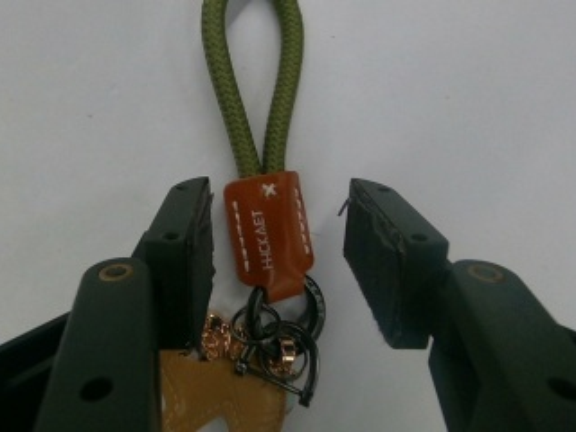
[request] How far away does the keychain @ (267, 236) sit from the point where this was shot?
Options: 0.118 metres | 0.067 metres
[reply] 0.118 metres
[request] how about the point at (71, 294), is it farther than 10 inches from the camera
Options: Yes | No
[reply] No
